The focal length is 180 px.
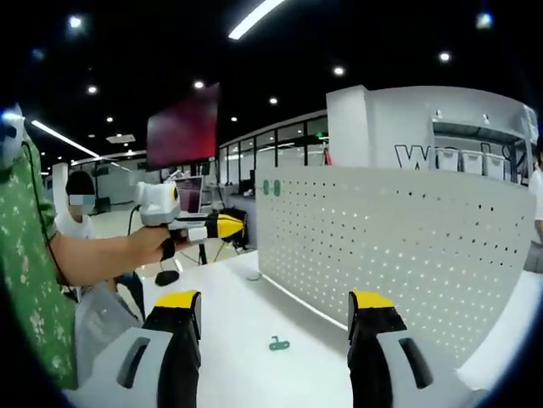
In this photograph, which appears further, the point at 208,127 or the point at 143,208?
the point at 208,127

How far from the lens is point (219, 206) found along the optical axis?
184.04 inches

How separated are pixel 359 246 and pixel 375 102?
2941 millimetres

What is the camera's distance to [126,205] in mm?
4379

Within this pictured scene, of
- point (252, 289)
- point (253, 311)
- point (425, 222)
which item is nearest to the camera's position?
point (425, 222)

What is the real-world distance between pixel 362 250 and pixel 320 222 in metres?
0.11

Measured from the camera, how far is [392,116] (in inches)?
78.46

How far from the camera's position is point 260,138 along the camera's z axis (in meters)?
5.02

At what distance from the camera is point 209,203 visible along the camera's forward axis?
4791mm

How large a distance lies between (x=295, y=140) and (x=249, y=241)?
2.81m

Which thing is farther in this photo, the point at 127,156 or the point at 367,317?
the point at 127,156

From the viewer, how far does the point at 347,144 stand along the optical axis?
243.5cm

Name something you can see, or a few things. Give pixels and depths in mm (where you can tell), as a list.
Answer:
- plate (390, 246): 260 mm
- white table (229, 340): 322 mm
- green patterned sleeve (34, 289)

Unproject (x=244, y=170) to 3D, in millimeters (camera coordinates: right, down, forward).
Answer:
(-937, -1251, 5511)

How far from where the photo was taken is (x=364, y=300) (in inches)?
3.15

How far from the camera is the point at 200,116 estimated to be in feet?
2.15

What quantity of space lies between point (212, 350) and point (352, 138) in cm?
280.2

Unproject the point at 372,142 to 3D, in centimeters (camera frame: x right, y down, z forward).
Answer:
(147.5, -101.6, 226.3)
